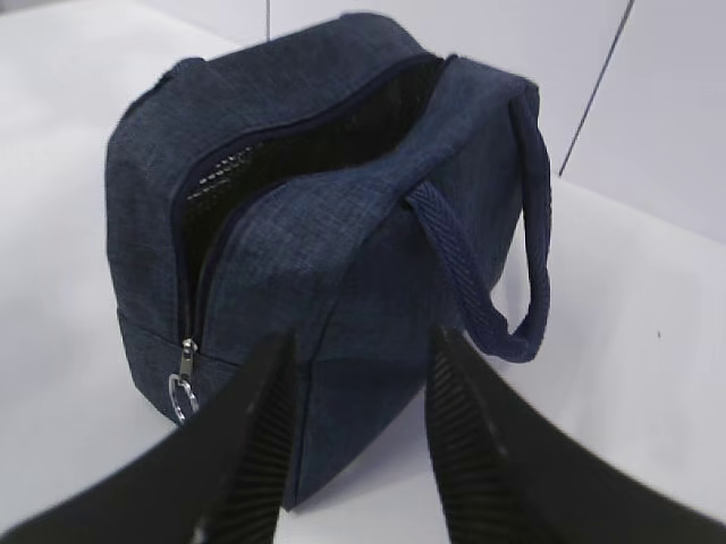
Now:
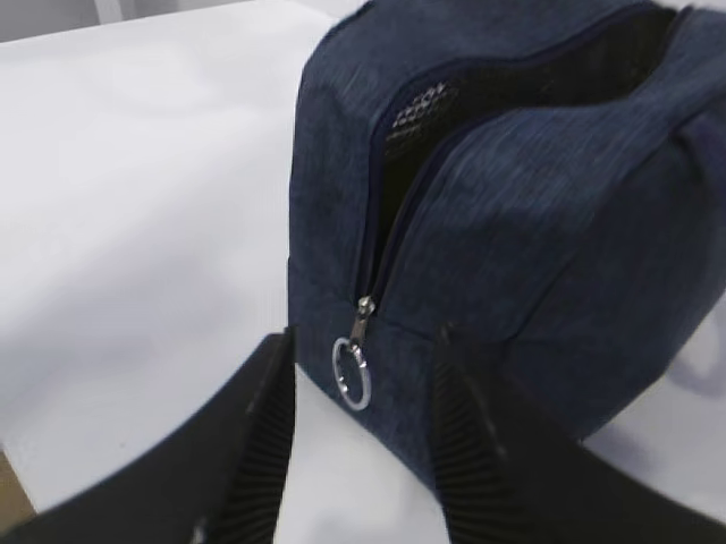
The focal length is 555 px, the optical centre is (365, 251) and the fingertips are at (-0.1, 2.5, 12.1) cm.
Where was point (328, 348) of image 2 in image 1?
[164, 382]
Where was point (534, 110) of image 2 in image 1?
[305, 180]
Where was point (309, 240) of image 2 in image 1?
[132, 295]
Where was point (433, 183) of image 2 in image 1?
[226, 248]
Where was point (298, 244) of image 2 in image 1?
[124, 298]
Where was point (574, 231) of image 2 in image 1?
[331, 284]
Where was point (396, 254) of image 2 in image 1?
[206, 305]
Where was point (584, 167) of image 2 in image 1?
[336, 233]
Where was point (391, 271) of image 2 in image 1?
[205, 318]
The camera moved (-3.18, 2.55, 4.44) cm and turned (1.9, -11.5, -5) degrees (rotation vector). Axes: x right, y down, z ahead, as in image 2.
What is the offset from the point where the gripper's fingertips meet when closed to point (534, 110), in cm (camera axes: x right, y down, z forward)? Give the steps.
Same point in image 1: (305, 180)
Lens distortion: small
Corrected for the turn = (305, 180) rotated by (-1.9, 11.5, 5) degrees = (422, 199)
Shift in x = 422 − 534 = -112 px
Pixels from centre = 422 − 365 = 57 px
Depth = (focal length × move right − pixels from centre × move ahead) ÷ shift = (555 × (-3.18) − 57 × 4.44) ÷ (-112) = (-1764.9 − 253.08) ÷ (-112) = -2017.98 ÷ (-112) = 18.0 cm
Right of the camera = (x − centre x) × depth ÷ focal length = (534 − 365) × 18.0 ÷ 555 = 5.5 cm
Down from the camera = (y − centre y) × depth ÷ focal length = (110 − 251) × 18.0 ÷ 555 = -4.6 cm
From the fingertips = (right, down, depth) − fingertips = (5.5, -4.6, 18.0) − (-0.1, 2.5, 12.1) = (5.6, -7.1, 5.9) cm
Is that point where the fingertips would close? no
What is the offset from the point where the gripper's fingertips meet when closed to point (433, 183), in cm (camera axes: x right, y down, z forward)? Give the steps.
Same point in image 1: (226, 248)
Lens distortion: small
Corrected for the turn = (226, 248) rotated by (-1.9, 11.5, 5) degrees = (340, 259)
Shift in x = 340 − 433 = -93 px
Pixels from centre = 340 − 365 = -25 px
Depth = (focal length × move right − pixels from centre × move ahead) ÷ shift = (555 × (-3.18) − (-25) × 4.44) ÷ (-93) = (-1764.9 − (-111)) ÷ (-93) = -1653.9 ÷ (-93) = 17.8 cm
Right of the camera = (x − centre x) × depth ÷ focal length = (433 − 365) × 17.8 ÷ 555 = 2.2 cm
Down from the camera = (y − centre y) × depth ÷ focal length = (183 − 251) × 17.8 ÷ 555 = -2.2 cm
From the fingertips = (right, down, depth) − fingertips = (2.2, -2.2, 17.8) − (-0.1, 2.5, 12.1) = (2.3, -4.7, 5.7) cm
Is that point where the fingertips would close? no
